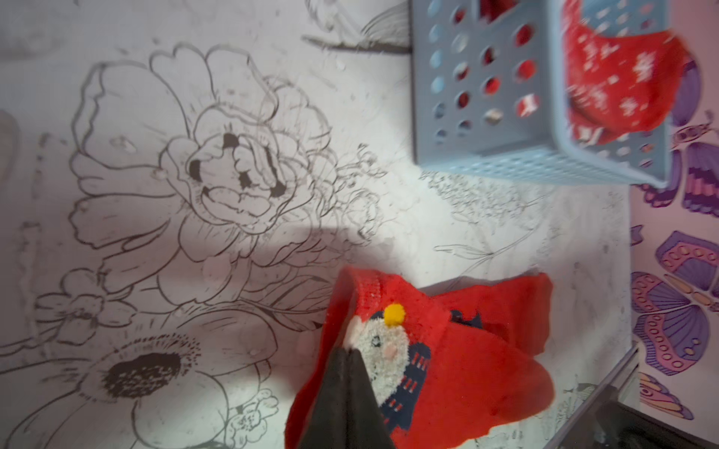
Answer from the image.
**What's the z-distance of the round yellow pom-pom near 395,312 from the camera? Use a full sentence.**
In camera coordinates, the round yellow pom-pom near 395,312 has a depth of 12.1cm.

**Please give distance of the round yellow pom-pom near 395,312 from point 457,332. Use a full sentence.**
The Euclidean distance from the round yellow pom-pom near 395,312 to point 457,332 measures 7.9cm.

**Estimate how far point 386,165 lies from point 152,110 in the physical scene. Use a full sentence.**
Going straight from point 152,110 to point 386,165 covers 12.0cm.

**I need to know if point 364,219 is closer than 30cm to the camera. (yes/no)**
Yes.

**i need the depth for point 152,110
Use a full sentence.**
The depth at point 152,110 is 9.9cm.

**Figure out whether point 386,165 or point 210,375 is nearer the camera. Use a full sentence.**
Looking at point 210,375 and point 386,165, the camera sits closer to point 210,375.

**More than 8cm between the camera and point 406,127? (yes/no)**
Yes.

